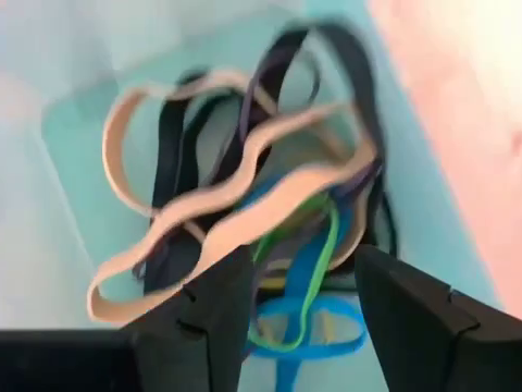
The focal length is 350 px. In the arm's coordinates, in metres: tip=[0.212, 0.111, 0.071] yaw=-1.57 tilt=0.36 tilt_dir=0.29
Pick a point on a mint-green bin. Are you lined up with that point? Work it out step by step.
Mint-green bin: pixel (29, 65)
Going straight down, the gripper lands at: (304, 236)
Offset right in the image ≈ -0.162 m
Offset up in the image ≈ 0.095 m
Image right, in the arm's axes = (cos(yaw), sin(yaw)) = (cos(-1.57), sin(-1.57)) = (0.001, -1.000)
Image up, in the arm's axes = (-sin(yaw), cos(yaw)) = (1.000, 0.001)
Move = offset right · image right + offset up · image up = -0.162 · (0.001, -1.000) + 0.095 · (1.000, 0.001) = (0.095, 0.162) m
Goal = tip + move = (0.212, 0.111) + (0.095, 0.162) = (0.307, 0.273) m
Length of the move = √(0.095² + 0.162²) = 0.188 m
Lined up (within 0.02 m)? 0.188 ≥ 0.02, so no
